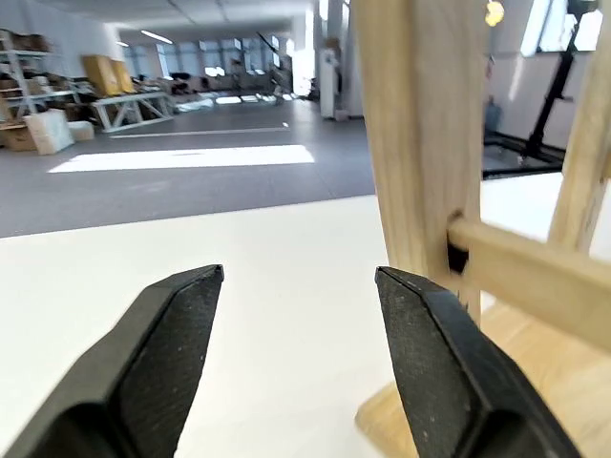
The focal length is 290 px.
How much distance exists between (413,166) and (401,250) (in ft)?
0.118

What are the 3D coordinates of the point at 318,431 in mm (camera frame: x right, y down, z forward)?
(8, 109, 174)

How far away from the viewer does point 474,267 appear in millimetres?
100

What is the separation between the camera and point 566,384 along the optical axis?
0.186 m

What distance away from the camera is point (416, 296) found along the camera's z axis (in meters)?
0.071

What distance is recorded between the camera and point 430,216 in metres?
0.097

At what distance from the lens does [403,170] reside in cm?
8.9

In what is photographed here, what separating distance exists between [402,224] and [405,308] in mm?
37

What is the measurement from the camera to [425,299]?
68 mm

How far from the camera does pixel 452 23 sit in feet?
0.212

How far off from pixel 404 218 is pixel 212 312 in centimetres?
7.3

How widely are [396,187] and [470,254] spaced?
34 millimetres

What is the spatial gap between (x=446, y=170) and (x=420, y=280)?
0.037 meters

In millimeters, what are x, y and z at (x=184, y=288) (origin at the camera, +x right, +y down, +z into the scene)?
(-30, 10, 72)

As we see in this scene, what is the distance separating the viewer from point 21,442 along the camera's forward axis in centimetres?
4.5

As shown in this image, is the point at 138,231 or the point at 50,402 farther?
the point at 138,231

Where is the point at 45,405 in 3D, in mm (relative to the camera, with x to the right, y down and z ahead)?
(-45, 27, 49)

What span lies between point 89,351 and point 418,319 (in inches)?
2.76

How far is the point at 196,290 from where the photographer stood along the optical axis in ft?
0.260
